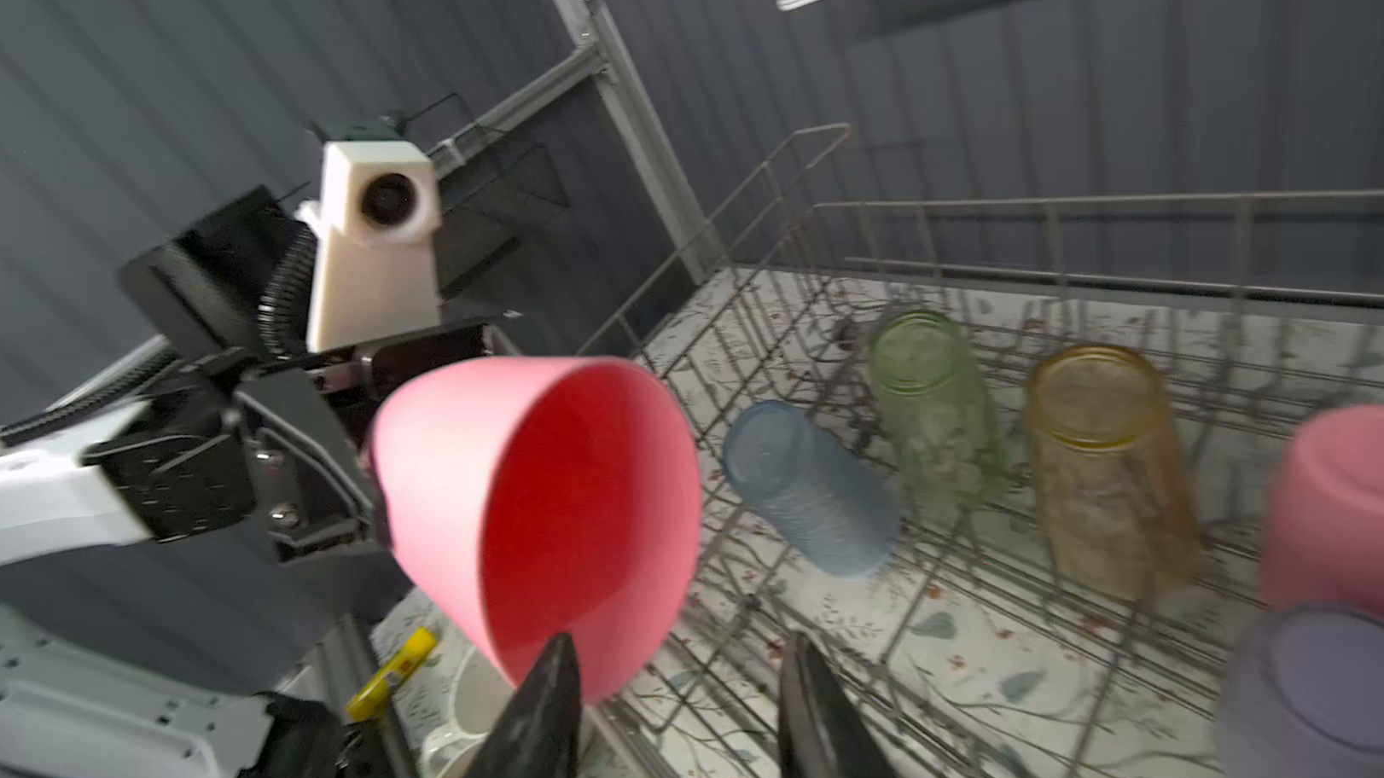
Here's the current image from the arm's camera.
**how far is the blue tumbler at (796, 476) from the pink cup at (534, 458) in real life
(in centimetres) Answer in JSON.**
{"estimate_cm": 20.4}

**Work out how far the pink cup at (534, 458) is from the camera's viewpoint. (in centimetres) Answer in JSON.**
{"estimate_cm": 20.1}

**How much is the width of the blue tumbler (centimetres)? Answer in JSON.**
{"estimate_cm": 6.8}

